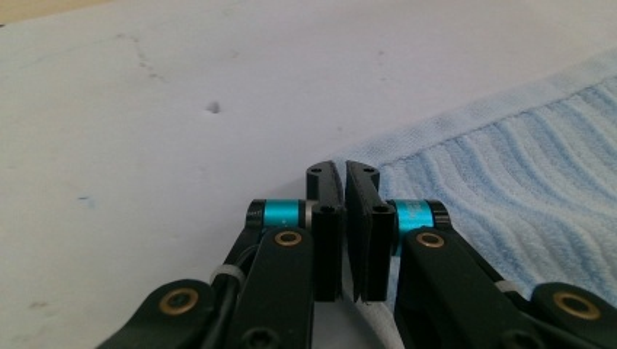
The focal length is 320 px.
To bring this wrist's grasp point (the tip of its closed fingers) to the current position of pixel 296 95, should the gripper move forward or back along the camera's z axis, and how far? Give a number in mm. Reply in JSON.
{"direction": "forward", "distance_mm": 28}

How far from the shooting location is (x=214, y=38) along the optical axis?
15.8cm

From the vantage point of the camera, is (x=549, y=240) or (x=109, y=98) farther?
(x=109, y=98)

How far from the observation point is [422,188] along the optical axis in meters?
0.104

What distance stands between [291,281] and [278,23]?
14.6cm

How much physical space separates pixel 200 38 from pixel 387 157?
4.39 inches

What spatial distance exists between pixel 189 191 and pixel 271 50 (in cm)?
8.2

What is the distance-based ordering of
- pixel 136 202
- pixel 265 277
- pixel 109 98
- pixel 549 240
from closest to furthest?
pixel 265 277 < pixel 549 240 < pixel 136 202 < pixel 109 98

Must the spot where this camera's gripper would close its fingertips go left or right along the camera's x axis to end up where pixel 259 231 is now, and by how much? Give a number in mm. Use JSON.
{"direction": "left", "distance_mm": 22}

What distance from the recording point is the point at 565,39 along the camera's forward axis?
166 millimetres

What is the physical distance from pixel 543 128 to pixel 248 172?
0.128 m

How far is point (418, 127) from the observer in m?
0.135

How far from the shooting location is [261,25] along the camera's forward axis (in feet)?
0.538

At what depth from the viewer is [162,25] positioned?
0.162 m

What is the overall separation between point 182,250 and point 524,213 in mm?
112

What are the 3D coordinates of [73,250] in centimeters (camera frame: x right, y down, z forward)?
(-8.0, 2.6, 10.6)

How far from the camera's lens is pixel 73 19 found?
6.37 inches

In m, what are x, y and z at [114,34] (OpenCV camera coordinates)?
(-0.098, -0.071, 0.158)

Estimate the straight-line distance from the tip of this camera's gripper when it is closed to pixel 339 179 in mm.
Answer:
20

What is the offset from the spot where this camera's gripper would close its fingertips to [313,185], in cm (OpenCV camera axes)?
(-0.8, -0.4, -1.9)

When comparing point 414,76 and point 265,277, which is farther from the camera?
point 414,76

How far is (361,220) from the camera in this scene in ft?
0.262

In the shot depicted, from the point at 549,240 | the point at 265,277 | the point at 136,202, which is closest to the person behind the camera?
the point at 265,277

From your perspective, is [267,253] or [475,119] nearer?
[267,253]

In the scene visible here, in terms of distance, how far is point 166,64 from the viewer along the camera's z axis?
0.487 ft

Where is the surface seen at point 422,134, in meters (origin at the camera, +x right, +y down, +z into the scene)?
(0.048, -0.017, 0.134)

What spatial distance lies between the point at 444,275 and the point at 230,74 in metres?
0.125
